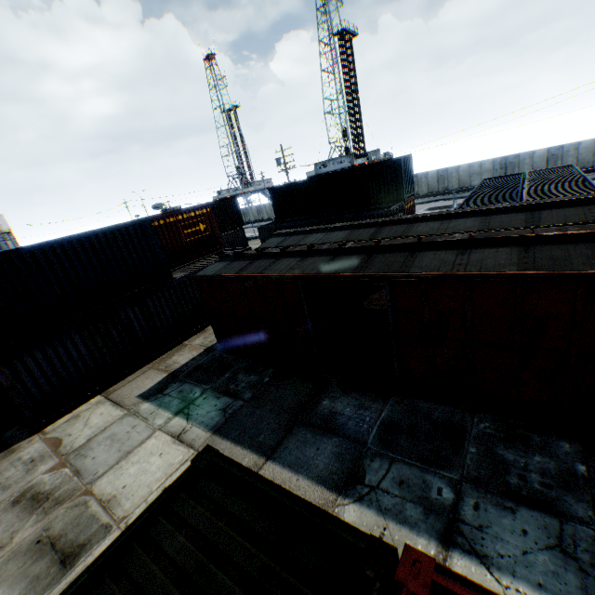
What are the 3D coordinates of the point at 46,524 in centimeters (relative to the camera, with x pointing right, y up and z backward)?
(-587, -530, -694)

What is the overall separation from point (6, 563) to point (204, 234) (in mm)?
15368

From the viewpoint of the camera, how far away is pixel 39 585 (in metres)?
5.75

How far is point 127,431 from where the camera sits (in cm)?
936

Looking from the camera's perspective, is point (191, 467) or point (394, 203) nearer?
point (191, 467)

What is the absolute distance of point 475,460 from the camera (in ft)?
20.0

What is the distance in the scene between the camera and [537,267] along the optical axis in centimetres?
558

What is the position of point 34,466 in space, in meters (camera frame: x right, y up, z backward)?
(-7.81, -5.02, -8.85)

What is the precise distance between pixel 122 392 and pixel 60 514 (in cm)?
486

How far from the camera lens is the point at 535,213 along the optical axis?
8.57 meters

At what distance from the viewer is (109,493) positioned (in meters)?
7.37

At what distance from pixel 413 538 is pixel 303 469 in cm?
252

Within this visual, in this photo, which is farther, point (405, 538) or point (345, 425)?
point (345, 425)

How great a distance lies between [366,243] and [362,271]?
158cm

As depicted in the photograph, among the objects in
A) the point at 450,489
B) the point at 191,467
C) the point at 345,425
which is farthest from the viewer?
the point at 345,425

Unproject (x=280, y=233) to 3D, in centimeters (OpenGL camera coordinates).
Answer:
(-87, 324, -1512)

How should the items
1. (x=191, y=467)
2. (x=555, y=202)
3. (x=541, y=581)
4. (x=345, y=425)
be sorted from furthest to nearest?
(x=555, y=202) → (x=345, y=425) → (x=541, y=581) → (x=191, y=467)

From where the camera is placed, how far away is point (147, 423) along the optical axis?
9.53 metres

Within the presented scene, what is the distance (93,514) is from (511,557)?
844 centimetres

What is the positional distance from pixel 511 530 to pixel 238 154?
255 ft

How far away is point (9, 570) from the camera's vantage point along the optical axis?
20.2ft

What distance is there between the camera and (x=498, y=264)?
19.8 feet

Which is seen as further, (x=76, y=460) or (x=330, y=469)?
(x=76, y=460)
